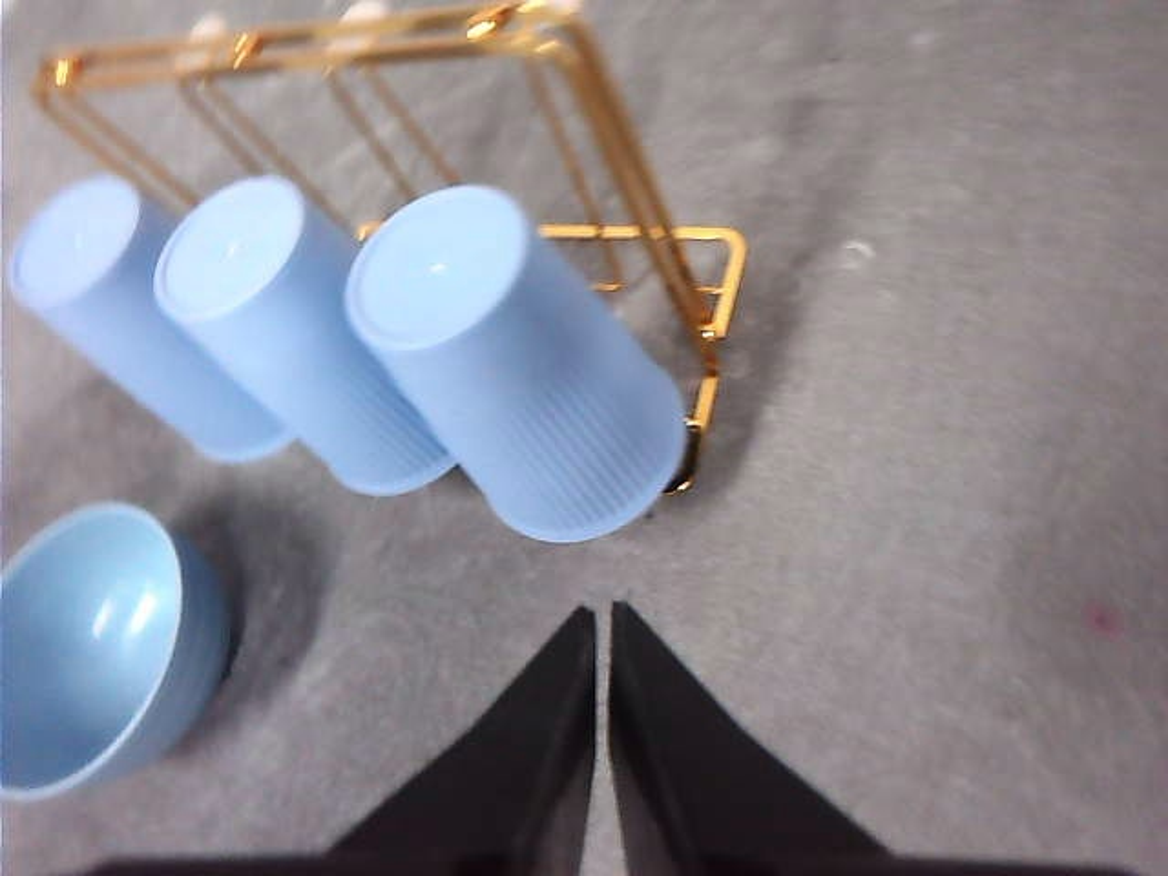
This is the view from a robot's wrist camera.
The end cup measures 2.5 inches across.
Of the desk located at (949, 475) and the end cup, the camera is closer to the end cup.
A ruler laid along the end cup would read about 5.0 inches.
